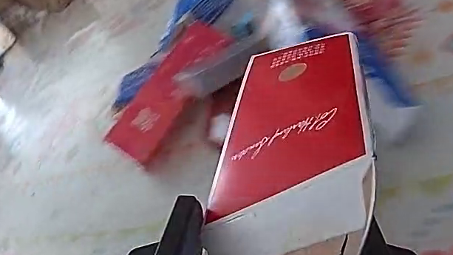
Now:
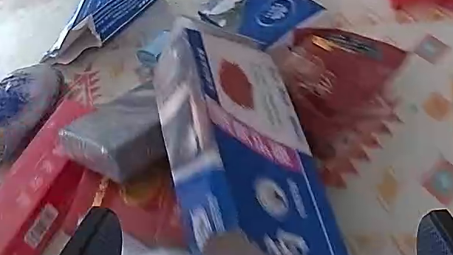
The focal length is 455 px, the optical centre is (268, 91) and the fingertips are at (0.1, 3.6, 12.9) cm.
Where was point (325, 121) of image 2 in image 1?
[372, 24]
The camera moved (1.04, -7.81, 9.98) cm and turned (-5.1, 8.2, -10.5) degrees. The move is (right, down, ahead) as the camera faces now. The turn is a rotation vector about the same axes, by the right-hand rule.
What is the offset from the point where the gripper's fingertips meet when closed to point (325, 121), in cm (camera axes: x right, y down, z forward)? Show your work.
Match in image 1: (372, 24)
Lens distortion: small
With the camera's turn undone = (372, 24) rotated by (5.1, -8.2, 10.5) degrees = (321, -2)
Disparity in y = -2 − 121 = -123 px
Pixels from centre = -2 − 91 = -93 px
Depth = (focal length × move down − pixels from centre × move ahead) ÷ disparity = (455 × (-7.81) − (-93) × 9.98) ÷ (-123) = (-3553.55 − (-928.14)) ÷ (-123) = -2625.41 ÷ (-123) = 21.3 cm
Right of the camera = (x − centre x) × depth ÷ focal length = (325 − 268) × 21.3 ÷ 455 = 2.7 cm
Down from the camera = (y − centre y) × depth ÷ focal length = (121 − 91) × 21.3 ÷ 455 = 1.4 cm
From the fingertips = (right, down, depth) − fingertips = (2.7, 1.4, 21.3) − (0.1, 3.6, 12.9) = (2.6, -2.2, 8.4) cm
Between the fingers? no
